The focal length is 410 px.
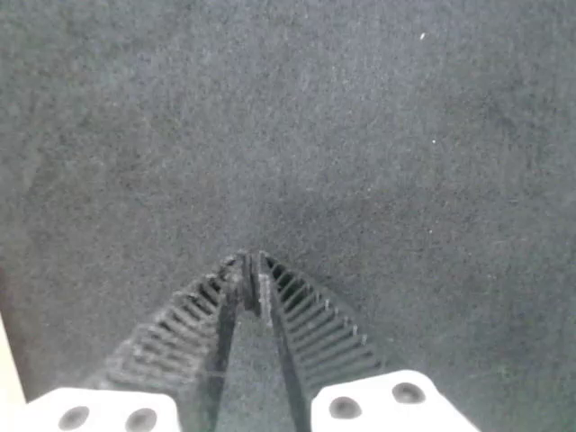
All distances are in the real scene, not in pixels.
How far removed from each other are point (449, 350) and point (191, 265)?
90 mm

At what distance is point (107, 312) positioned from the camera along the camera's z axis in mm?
132

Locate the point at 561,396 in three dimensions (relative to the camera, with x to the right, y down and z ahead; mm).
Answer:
(96, 64, 139)

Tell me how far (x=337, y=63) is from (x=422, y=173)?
0.04 metres

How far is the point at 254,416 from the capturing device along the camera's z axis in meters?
0.14

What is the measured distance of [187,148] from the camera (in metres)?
0.13

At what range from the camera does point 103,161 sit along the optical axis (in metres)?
0.13

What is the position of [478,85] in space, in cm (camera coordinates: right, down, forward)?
(5.9, -3.7, 12.4)

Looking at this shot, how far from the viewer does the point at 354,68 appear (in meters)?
0.12

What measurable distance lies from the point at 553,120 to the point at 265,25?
92 millimetres

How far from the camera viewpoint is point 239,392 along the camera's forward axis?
5.34 inches

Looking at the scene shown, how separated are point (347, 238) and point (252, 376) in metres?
0.06

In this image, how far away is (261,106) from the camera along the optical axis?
124 millimetres

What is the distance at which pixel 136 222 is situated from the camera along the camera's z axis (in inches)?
5.05

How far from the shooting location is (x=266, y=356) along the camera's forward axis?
0.13 m

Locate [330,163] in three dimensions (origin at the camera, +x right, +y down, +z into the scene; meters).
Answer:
(0.015, -0.014, 0.126)

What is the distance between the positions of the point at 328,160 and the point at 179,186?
47mm

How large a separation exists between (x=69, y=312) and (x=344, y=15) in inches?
4.92
